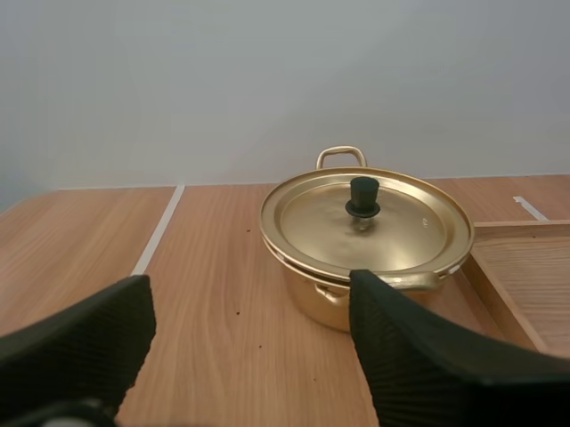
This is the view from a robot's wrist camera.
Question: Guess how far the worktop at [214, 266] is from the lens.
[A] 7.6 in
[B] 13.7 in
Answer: [B]

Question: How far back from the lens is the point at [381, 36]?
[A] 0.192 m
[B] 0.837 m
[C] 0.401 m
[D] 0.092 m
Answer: [C]

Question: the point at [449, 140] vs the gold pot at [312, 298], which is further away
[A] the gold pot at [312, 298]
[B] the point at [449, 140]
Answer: [B]

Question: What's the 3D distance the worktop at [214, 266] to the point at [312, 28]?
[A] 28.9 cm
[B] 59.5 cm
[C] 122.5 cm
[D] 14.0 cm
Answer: [A]

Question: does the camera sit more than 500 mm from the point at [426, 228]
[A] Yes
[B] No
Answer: [B]

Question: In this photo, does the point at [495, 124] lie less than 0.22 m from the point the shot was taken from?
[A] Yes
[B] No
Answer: [B]

